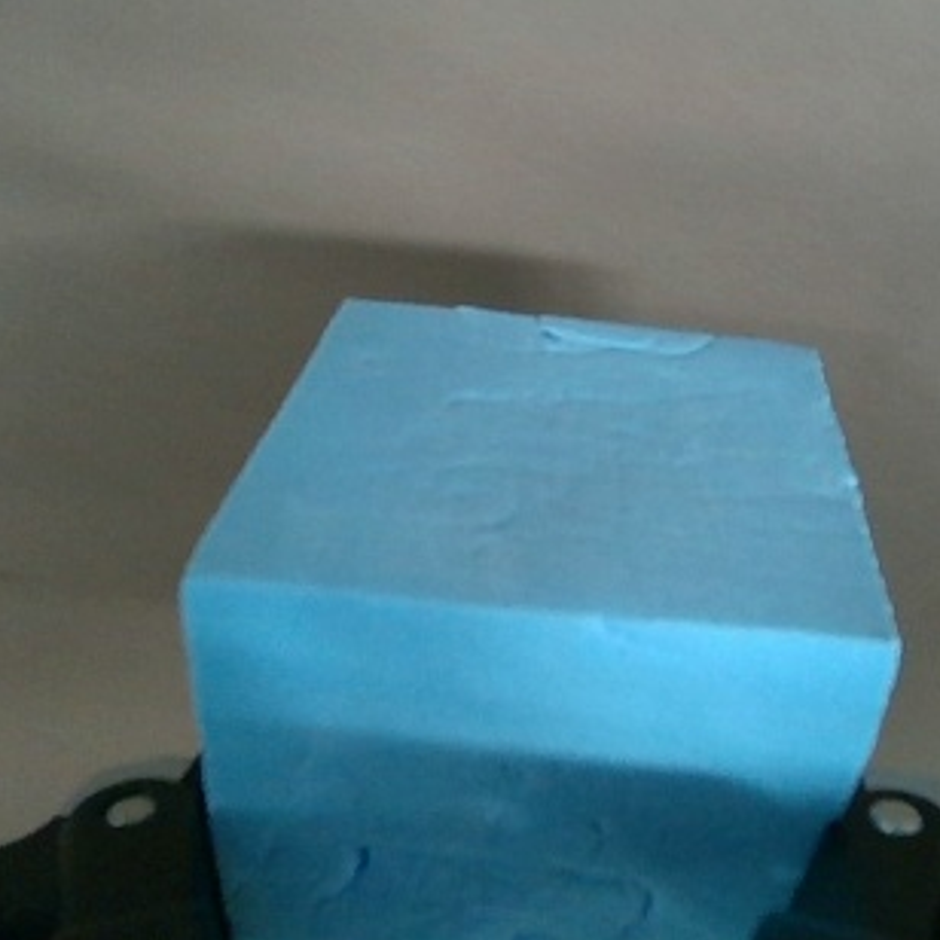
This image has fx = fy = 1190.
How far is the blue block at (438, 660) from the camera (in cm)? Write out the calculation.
True size: about 6.1 cm
Opposite edges: (190, 660), (895, 660)
Apparent size = 895 - 190 = 705 px
Distance = focal length * true size / apparent size = 1190 * 6.1 / 705 = 10.3 cm
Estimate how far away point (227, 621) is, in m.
0.10
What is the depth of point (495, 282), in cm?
19.6
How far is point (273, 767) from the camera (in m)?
0.11
